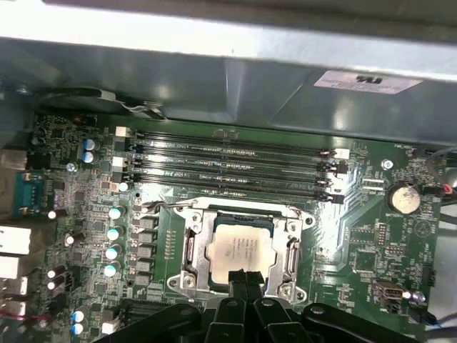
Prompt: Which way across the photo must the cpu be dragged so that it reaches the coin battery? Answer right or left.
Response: right

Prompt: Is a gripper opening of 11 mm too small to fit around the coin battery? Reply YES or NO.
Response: YES

